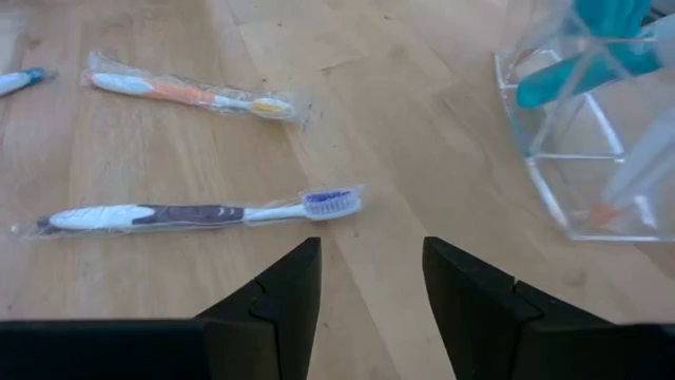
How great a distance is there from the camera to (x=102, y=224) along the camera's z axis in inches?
7.33

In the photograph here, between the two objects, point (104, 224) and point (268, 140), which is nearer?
point (104, 224)

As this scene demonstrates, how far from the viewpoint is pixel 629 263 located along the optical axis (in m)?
0.168

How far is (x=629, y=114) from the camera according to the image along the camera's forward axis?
0.756ft

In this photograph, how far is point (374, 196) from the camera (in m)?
0.198

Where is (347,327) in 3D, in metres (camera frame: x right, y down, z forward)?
(0.004, 0.062, 0.155)

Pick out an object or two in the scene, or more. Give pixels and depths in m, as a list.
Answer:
- cup (591, 158): 0.209 m
- purple toothbrush (200, 215): 0.187 m

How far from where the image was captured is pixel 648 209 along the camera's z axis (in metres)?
0.185

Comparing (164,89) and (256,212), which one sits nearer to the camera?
(256,212)

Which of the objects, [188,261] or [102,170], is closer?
[188,261]

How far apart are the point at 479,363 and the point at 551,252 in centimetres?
12.8

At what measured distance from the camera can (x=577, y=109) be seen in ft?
0.770

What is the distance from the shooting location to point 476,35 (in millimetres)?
296

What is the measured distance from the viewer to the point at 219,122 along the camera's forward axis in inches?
9.45

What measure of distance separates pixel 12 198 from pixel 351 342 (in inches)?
8.72

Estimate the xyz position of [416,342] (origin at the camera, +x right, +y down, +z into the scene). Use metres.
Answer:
(0.034, 0.067, 0.150)

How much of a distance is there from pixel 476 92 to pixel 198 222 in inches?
8.25

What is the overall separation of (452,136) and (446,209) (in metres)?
0.059
